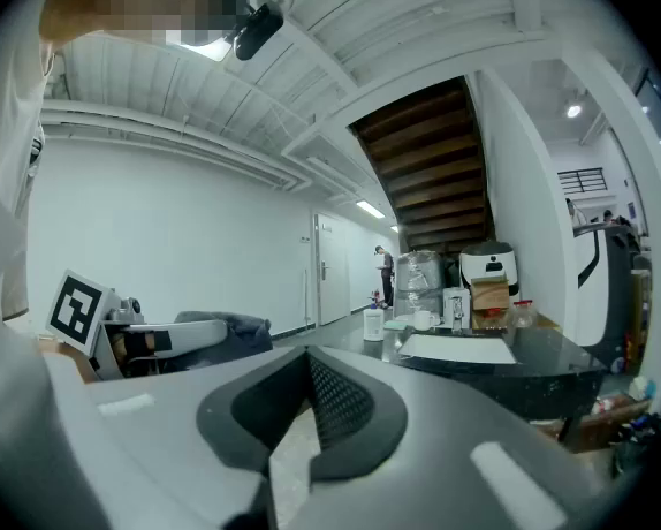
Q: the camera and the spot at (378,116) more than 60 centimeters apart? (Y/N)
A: Y
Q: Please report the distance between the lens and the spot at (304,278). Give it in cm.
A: 270.8 centimeters from the camera.
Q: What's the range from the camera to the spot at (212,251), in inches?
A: Somewhere near 65.2 inches.
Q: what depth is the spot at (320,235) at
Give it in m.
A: Close to 3.052 meters.
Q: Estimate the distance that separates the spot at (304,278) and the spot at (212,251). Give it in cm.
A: It comes to 141.8 centimeters.
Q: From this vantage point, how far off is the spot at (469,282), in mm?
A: Looks like 1447 millimeters.
